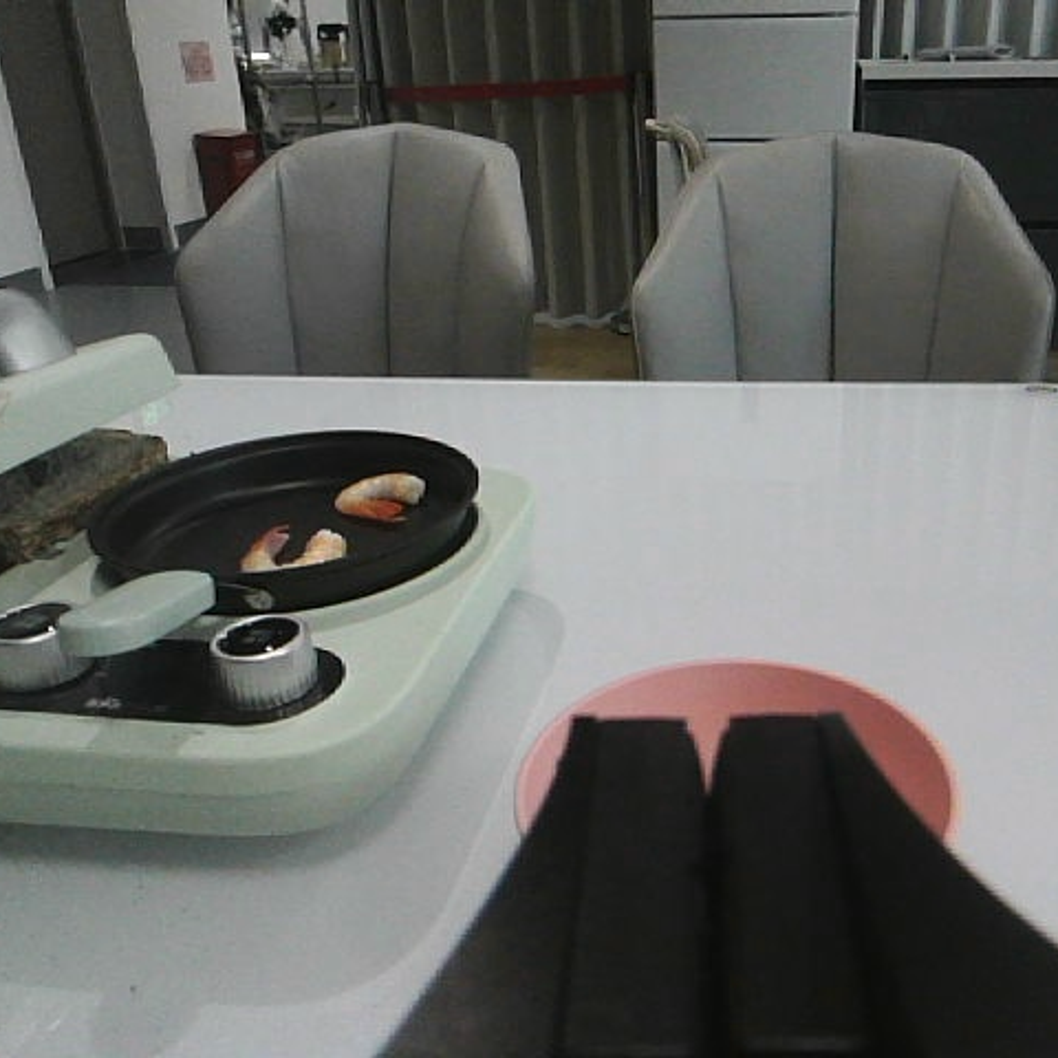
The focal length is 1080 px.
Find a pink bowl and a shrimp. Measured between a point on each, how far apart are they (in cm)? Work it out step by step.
Pink bowl: pixel (702, 693), depth ~ 38.8 cm
Shrimp: pixel (378, 497), depth ~ 54.9 cm
Gap across the image ~ 17.6 cm
Depth gap = 54.9 - 38.8 = 16.1 cm
Straight-line distance = sqrt(gap across the image**2 + depth gap**2) = sqrt(17.6**2 + 16.1**2) = 23.9 cm
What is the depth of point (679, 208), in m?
1.29
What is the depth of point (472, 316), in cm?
142.2
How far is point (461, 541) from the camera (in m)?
0.49
